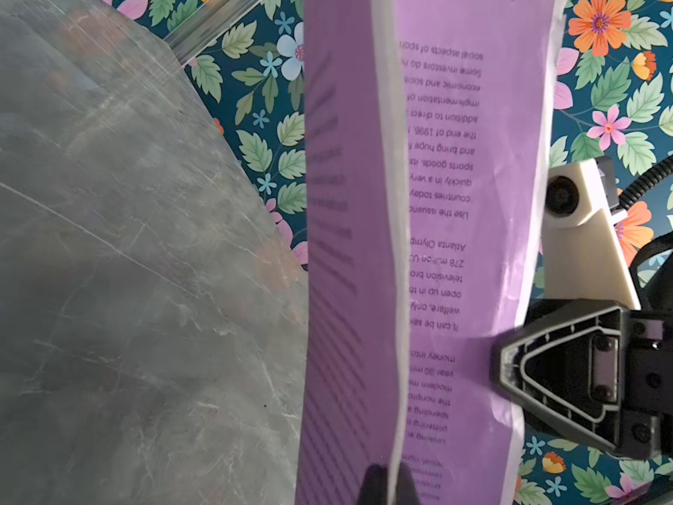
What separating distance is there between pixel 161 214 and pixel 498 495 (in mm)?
359

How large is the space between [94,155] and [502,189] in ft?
1.143

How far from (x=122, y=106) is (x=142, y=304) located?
0.229 m

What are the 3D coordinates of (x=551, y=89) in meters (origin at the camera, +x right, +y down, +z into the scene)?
(0.081, -0.057, 0.138)

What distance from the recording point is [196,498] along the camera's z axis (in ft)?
0.868

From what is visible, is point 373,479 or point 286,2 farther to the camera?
point 286,2

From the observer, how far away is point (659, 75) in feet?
1.713

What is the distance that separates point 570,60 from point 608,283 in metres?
0.521

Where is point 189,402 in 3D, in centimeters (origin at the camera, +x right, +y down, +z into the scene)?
(-10.3, 10.2, 30.3)

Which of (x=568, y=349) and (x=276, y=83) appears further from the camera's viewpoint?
(x=276, y=83)

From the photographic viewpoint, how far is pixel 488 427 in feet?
0.485

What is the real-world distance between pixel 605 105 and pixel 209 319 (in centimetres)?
61.1

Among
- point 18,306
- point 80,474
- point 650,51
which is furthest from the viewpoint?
point 650,51

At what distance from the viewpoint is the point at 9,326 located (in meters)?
0.232

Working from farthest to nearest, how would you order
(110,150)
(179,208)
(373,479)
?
(179,208), (110,150), (373,479)

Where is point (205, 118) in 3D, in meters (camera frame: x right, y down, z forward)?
(-0.184, -0.182, 0.611)

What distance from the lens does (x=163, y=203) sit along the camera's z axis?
1.360 feet

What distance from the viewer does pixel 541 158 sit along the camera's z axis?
140mm

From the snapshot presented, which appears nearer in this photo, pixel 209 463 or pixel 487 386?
pixel 487 386

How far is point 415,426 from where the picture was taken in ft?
0.492

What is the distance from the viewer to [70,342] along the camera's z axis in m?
0.254

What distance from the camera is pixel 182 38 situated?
663mm

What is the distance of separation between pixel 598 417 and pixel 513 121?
12.3 cm
